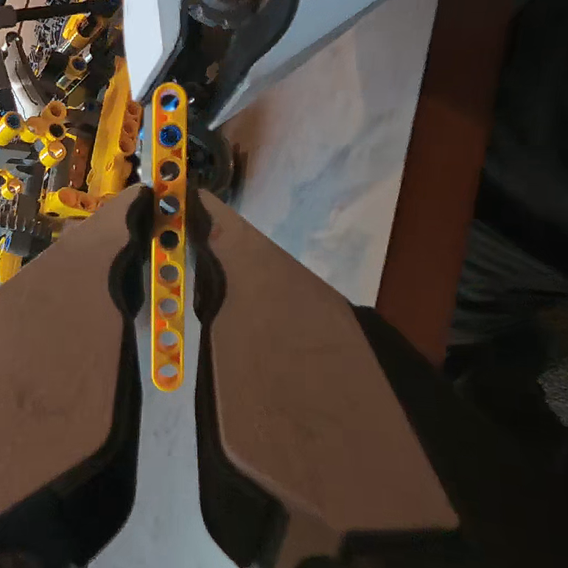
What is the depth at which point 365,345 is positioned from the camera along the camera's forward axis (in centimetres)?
9.3

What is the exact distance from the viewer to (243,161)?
218mm

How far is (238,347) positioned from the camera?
0.291ft

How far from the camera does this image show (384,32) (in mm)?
179

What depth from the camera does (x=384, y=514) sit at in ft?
0.231

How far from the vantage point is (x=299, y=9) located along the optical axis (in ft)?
0.447

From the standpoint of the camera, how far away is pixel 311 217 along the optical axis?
0.184 m

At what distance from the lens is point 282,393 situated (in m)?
0.082
